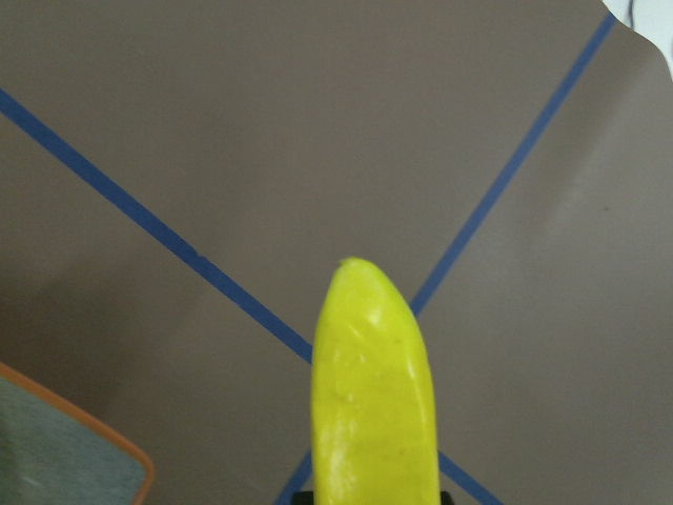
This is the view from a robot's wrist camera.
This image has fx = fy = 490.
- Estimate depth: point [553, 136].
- 40.8 cm
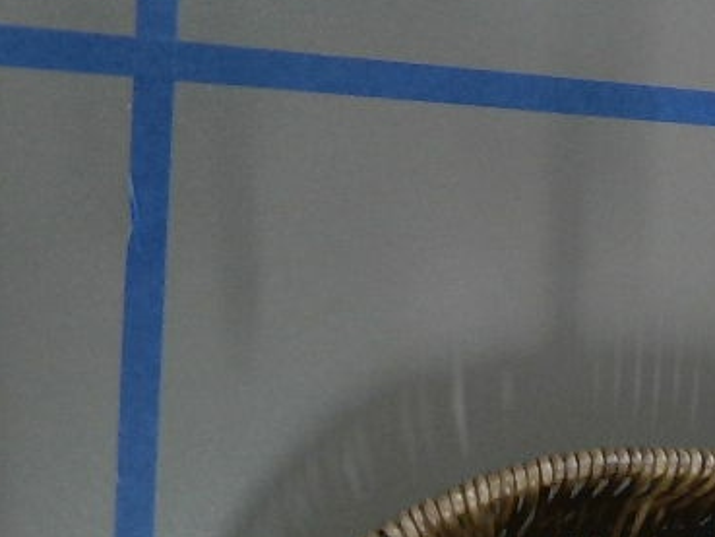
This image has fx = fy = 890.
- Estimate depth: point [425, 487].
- 25.2 cm
